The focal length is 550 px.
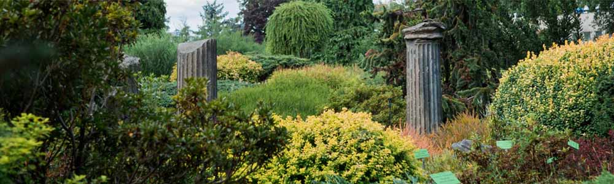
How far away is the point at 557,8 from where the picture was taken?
9414mm

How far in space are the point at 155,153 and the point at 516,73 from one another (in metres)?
5.15

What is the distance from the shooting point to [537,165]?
14.0 feet

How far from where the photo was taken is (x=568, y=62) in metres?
5.80

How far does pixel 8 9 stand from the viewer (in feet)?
6.86

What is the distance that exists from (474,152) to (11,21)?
340cm

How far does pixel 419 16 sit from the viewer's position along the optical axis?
8.73m

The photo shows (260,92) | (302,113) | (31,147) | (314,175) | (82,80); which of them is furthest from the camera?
(260,92)

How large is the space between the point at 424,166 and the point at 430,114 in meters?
1.78

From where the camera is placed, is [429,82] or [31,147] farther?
[429,82]

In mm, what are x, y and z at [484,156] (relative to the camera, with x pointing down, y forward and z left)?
(506, 4309, -1383)

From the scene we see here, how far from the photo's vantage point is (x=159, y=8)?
67.1 ft

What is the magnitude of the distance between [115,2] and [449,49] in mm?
6574

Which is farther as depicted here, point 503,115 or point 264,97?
point 264,97

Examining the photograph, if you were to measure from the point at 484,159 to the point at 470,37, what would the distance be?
4.22 metres

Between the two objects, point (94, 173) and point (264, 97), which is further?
point (264, 97)

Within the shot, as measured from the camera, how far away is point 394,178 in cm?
398

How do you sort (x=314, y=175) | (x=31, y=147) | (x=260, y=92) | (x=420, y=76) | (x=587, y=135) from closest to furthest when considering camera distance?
(x=31, y=147), (x=314, y=175), (x=587, y=135), (x=420, y=76), (x=260, y=92)

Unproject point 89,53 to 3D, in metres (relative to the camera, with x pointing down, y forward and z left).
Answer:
(-0.16, 2.26, 0.89)

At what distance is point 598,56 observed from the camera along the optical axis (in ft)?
19.0

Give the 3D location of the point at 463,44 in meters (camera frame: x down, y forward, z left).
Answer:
(-0.71, 8.29, -2.35)

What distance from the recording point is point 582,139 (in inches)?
212

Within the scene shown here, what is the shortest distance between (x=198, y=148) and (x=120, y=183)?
0.52 metres
